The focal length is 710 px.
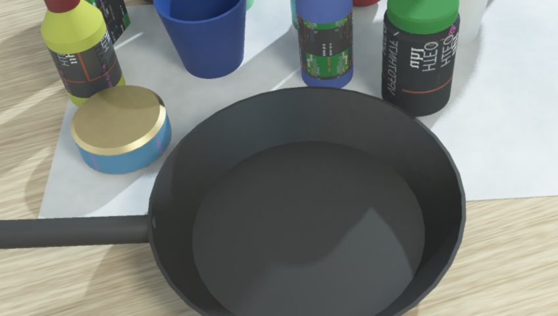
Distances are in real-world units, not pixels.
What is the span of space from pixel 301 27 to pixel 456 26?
0.14 meters

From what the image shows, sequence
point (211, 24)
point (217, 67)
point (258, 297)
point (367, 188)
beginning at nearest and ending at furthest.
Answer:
point (258, 297), point (367, 188), point (211, 24), point (217, 67)

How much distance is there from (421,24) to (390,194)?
13.9 centimetres

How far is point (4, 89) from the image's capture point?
714mm

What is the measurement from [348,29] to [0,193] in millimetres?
340

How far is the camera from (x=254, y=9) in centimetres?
76.1

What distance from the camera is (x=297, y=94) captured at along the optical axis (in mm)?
612

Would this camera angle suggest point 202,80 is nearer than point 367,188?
No

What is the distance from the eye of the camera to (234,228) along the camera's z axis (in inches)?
22.53

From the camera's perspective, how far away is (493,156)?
1.975 ft

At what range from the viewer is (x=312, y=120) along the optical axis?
0.62 metres

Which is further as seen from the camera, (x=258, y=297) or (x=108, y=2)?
(x=108, y=2)

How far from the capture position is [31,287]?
0.56 meters

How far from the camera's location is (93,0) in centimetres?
69.1

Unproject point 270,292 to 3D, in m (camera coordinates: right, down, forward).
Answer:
(-0.007, 0.101, 0.531)

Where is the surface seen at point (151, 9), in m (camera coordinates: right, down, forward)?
(-0.141, -0.163, 0.777)

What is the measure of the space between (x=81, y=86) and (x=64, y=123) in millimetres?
42

